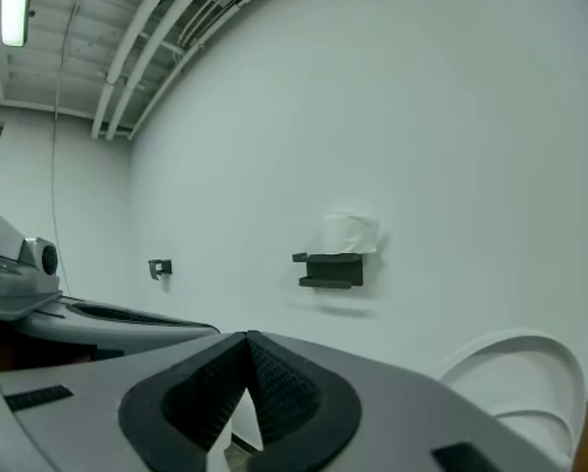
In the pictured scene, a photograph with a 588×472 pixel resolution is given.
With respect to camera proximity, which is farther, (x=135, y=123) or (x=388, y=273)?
(x=135, y=123)

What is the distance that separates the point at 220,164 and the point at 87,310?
0.889 m

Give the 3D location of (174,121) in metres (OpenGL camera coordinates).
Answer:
(-0.832, 0.859, -1.147)

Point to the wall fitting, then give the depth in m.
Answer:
[163,269], 1.174 m

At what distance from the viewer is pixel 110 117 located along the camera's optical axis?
5.067ft

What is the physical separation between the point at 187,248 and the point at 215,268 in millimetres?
274

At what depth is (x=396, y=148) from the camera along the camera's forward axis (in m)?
0.489

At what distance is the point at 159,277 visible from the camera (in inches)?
49.00

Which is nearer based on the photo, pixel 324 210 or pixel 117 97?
pixel 324 210

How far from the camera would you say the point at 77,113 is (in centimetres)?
117.3

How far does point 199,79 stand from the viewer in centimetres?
98.4

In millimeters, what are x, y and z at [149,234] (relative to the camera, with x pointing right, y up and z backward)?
(-1171, 15, -1342)

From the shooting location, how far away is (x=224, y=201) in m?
0.831

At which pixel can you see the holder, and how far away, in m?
(333, 272), 0.580 m

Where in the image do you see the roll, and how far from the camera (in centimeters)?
[352, 230], 48.0 centimeters

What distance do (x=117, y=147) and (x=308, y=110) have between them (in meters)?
2.539

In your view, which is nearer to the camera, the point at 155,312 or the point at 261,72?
the point at 261,72

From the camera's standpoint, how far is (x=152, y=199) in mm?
1316

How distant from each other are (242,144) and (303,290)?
62.7 cm

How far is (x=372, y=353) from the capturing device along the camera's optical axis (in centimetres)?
51.6
